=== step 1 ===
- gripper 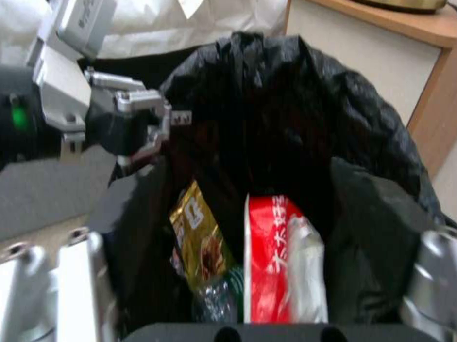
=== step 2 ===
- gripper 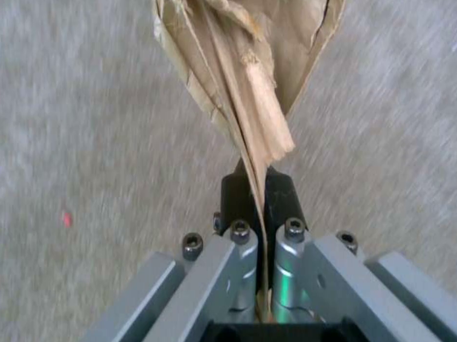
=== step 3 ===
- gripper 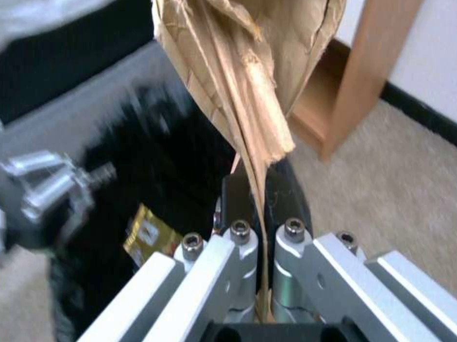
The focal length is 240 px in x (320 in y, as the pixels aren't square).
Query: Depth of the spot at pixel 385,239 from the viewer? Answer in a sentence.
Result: The spot at pixel 385,239 has a depth from the camera of 22.0 inches.
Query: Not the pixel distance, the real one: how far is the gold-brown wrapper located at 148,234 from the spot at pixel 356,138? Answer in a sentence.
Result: The gold-brown wrapper located at 148,234 and the spot at pixel 356,138 sit about 25.4 inches from each other.
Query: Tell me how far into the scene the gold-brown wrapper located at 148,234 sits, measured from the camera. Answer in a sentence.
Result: The gold-brown wrapper located at 148,234 sits 13.4 inches from the camera.
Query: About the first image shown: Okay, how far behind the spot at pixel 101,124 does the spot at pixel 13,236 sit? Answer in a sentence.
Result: Compared with the spot at pixel 101,124, the spot at pixel 13,236 is farther from the lens by 16.3 inches.
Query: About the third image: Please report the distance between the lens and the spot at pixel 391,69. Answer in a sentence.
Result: Relative to the camera, the spot at pixel 391,69 sits at a depth of 27.8 inches.
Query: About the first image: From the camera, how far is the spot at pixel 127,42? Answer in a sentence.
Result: Along the camera's viewing axis, the spot at pixel 127,42 is 20.0 inches out.
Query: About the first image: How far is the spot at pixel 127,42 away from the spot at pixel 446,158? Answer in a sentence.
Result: The distance of the spot at pixel 127,42 from the spot at pixel 446,158 is about 33.7 inches.
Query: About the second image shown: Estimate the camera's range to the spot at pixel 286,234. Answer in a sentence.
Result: The spot at pixel 286,234 has a depth from the camera of 3.7 inches.
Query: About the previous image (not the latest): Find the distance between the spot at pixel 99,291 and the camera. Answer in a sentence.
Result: The depth of the spot at pixel 99,291 is 7.5 inches.
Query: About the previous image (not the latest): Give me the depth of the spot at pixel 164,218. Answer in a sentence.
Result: The spot at pixel 164,218 appears at a camera distance of 7.8 inches.
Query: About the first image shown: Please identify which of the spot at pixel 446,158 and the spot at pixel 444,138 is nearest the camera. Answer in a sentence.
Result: In the depth comparison of the spot at pixel 446,158 and the spot at pixel 444,138, the closer one is the spot at pixel 444,138.
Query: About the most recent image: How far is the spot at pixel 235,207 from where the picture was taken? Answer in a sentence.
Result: From where the picture was taken, the spot at pixel 235,207 is about 4.3 inches away.
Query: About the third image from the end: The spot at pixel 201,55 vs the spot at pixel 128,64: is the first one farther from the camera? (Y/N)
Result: N.
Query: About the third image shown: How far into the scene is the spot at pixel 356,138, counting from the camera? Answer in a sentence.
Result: The depth at the spot at pixel 356,138 is 28.1 inches.
